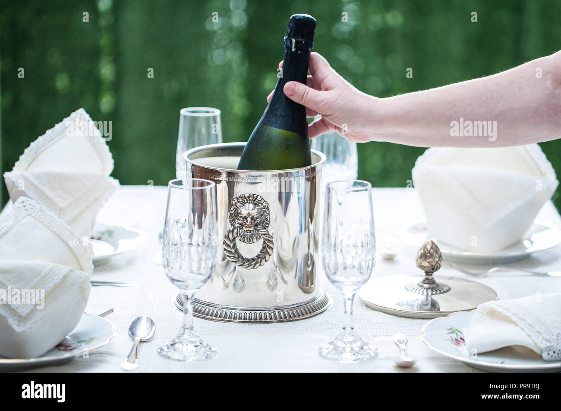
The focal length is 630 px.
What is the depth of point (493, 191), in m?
1.330
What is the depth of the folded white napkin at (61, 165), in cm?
129.3
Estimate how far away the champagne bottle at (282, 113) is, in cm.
119.2
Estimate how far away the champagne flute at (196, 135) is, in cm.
145.8
